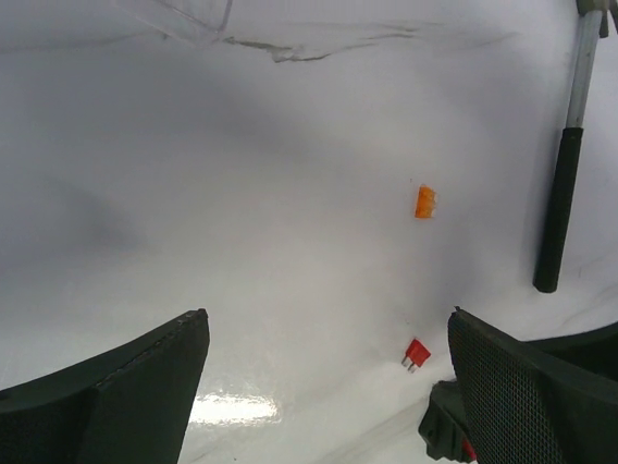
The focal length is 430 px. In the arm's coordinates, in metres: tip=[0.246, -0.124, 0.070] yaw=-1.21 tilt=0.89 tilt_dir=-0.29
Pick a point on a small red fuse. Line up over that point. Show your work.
Small red fuse: at (418, 354)
Where the gripper would land: (233, 278)
Error right in the image ≈ 0.130 m
Error up in the image ≈ -0.072 m
Image right, in the arm's axes = (cos(yaw), sin(yaw)) = (cos(-1.21), sin(-1.21)) = (0.353, -0.936)
Image up, in the arm's axes = (-sin(yaw), cos(yaw)) = (0.936, 0.353)
Move = error right × image right + error up × image up = 0.130 × (0.353, -0.936) + (-0.072) × (0.936, 0.353) = (-0.022, -0.147) m
Goal = tip + move = (0.246, -0.124) + (-0.022, -0.147) = (0.224, -0.271) m
Distance to move = √((-0.022)² + (-0.147)²) = 0.149 m
Already lined up (within 0.02 m)? 0.149 ≥ 0.02, so no
